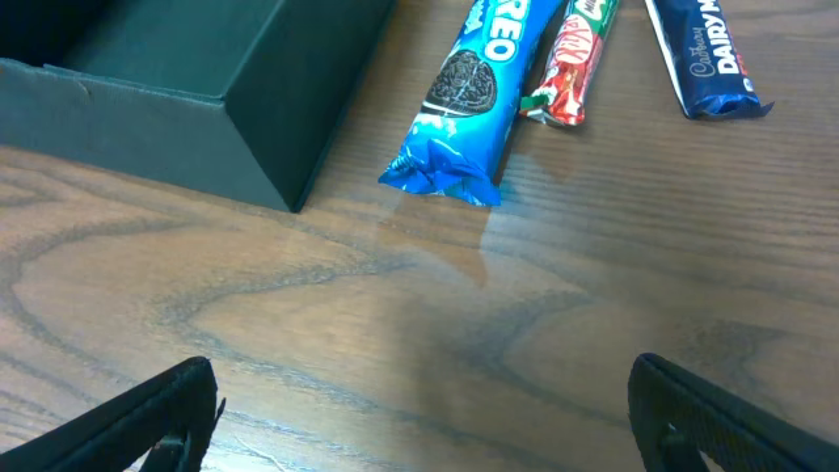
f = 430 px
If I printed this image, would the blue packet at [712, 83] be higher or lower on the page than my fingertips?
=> higher
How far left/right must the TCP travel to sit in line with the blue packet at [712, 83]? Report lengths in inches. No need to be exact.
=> 6 inches to the right
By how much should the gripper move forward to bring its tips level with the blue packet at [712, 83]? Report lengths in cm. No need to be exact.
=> approx. 15 centimetres
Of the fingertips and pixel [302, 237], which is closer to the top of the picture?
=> pixel [302, 237]
